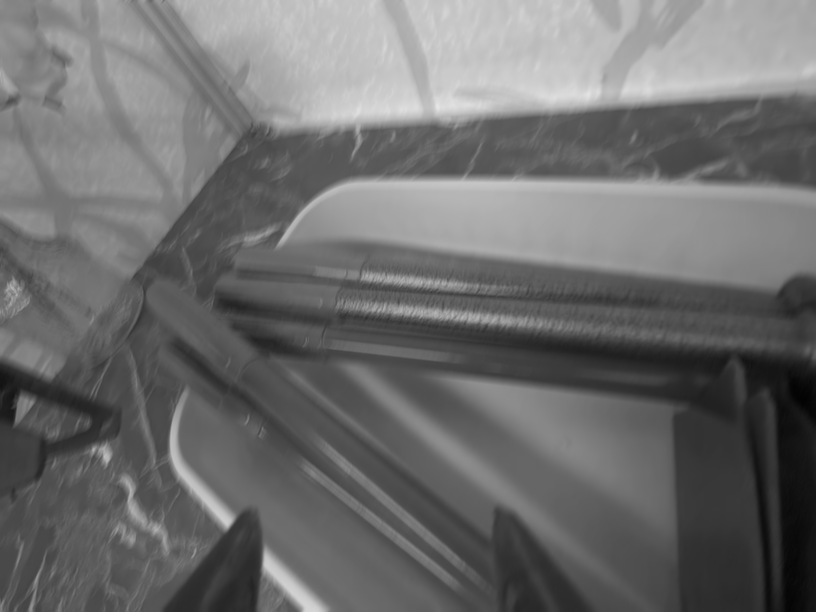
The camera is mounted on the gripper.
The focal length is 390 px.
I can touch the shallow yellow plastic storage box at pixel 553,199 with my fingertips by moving 11cm to the right, 3cm up and 19cm forward.
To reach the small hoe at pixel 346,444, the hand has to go left.
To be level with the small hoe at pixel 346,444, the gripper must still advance 9cm.
